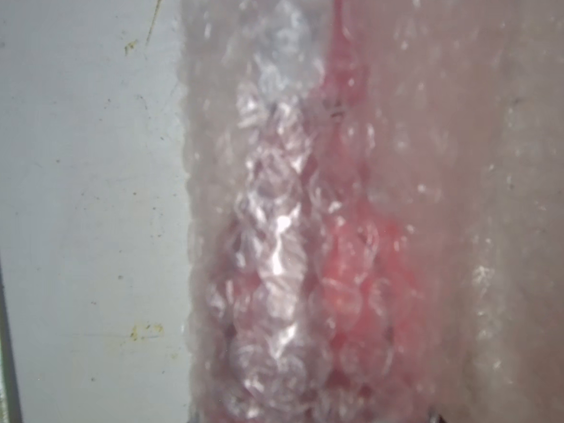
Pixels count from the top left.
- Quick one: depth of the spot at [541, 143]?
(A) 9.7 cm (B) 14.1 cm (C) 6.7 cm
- A
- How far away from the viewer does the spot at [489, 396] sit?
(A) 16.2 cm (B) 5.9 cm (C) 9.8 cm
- C
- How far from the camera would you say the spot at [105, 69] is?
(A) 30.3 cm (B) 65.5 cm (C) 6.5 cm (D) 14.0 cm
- D
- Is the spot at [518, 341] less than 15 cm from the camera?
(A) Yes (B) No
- A
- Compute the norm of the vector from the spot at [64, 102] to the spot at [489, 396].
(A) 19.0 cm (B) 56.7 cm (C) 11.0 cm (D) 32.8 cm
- A
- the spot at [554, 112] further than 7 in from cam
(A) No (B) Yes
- A
